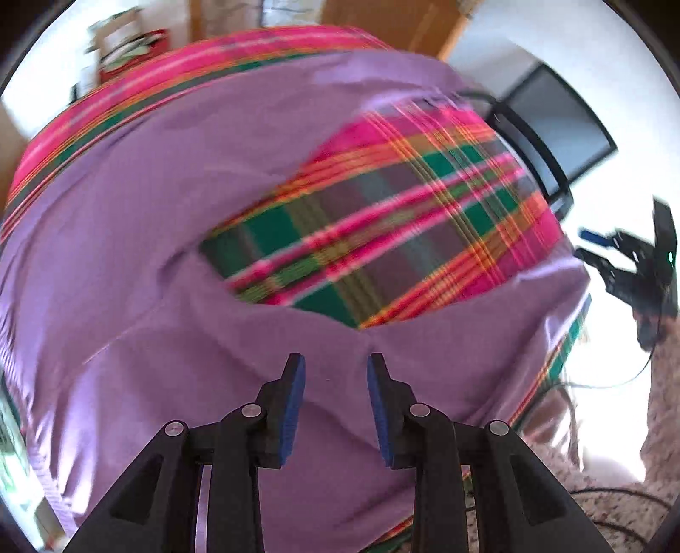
the point at <246, 266>-the point at <534, 206> closer to camera: The point at <246, 266>
depth of the point at <399, 404>: 3.2 inches
the point at <143, 205> observed depth: 6.6 inches
camera depth of the point at <182, 309>: 6.2 inches
line length the point at <360, 494> to the point at <182, 309>: 7.4 inches
